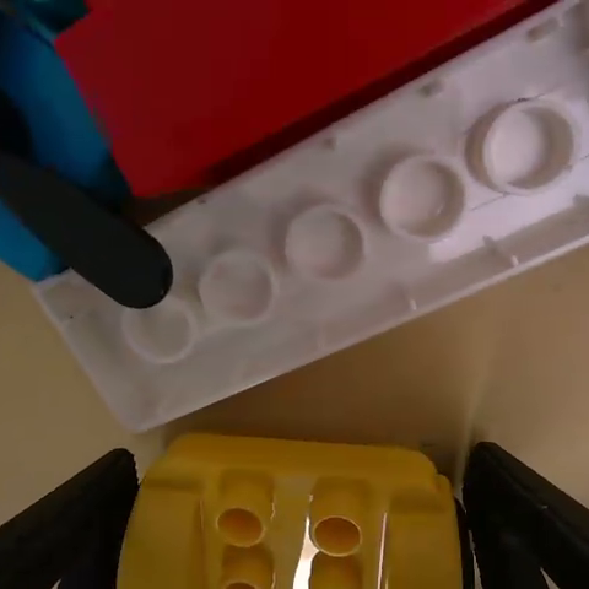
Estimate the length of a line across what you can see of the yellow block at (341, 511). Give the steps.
Actual span ≈ 5.3 cm
Endpoints: (133, 511), (454, 511)
Span in the image = 454 − 133 = 321 px
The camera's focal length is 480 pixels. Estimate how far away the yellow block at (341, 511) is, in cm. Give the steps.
Depth = focal length × actual span ÷ span in the image = 480 × 5.3 ÷ 321 = 7.9 cm
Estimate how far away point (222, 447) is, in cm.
8.9
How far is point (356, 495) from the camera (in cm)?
8.0
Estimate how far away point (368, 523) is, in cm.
7.8
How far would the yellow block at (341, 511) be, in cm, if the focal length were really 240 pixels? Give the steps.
Depth = focal length × actual span ÷ span in the image = 240 × 5.3 ÷ 321 = 4.0 cm
